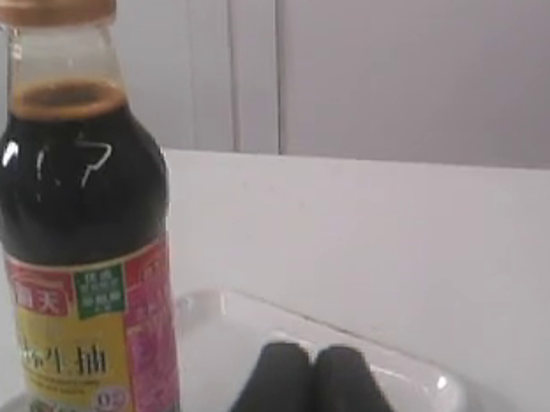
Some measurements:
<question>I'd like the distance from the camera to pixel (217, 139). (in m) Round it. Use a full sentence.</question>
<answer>From where the picture was taken, pixel (217, 139) is about 1.26 metres away.</answer>
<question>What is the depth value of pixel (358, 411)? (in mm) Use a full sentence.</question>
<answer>The distance from the camera to pixel (358, 411) is 96 millimetres.</answer>
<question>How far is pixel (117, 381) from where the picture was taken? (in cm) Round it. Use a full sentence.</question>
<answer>The range from the camera to pixel (117, 381) is 34 centimetres.</answer>
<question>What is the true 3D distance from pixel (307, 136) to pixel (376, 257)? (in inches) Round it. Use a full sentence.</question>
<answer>The distance separating pixel (307, 136) and pixel (376, 257) is roughly 25 inches.</answer>
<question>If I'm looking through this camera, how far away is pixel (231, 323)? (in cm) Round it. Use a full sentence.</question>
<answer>The camera is separated from pixel (231, 323) by 53 centimetres.</answer>
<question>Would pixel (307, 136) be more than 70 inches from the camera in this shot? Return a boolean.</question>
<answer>false</answer>
